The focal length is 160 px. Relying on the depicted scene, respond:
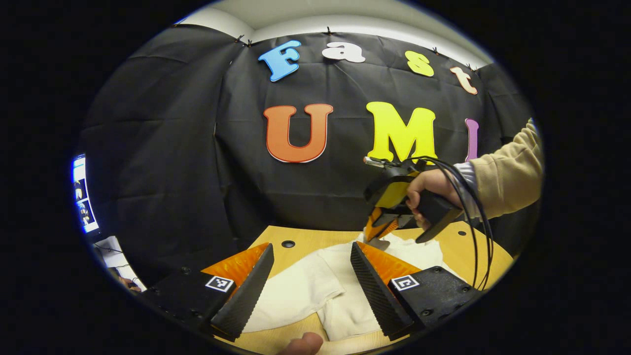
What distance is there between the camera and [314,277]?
350mm

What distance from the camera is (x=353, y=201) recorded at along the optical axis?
627 millimetres

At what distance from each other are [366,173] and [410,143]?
245 mm

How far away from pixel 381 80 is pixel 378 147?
382mm

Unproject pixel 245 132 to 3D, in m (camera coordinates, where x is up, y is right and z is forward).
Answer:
(0.246, -0.314, 0.636)

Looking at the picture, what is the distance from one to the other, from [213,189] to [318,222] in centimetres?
53.7

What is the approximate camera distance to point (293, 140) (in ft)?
2.08

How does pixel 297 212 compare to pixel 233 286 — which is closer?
pixel 233 286

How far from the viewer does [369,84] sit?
55.1 cm

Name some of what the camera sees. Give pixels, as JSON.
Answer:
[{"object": "screen", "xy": [81, 195]}]

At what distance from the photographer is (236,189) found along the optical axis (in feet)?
2.29

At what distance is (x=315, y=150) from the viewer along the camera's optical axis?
62.3 cm

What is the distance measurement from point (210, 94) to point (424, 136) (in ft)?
3.46

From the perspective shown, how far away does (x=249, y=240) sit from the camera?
2.463 feet

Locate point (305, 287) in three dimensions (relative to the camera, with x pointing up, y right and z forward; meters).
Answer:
(-0.311, -0.024, 0.319)

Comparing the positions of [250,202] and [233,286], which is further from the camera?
[250,202]

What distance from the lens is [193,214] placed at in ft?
1.92

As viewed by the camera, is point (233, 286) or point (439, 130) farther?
point (439, 130)
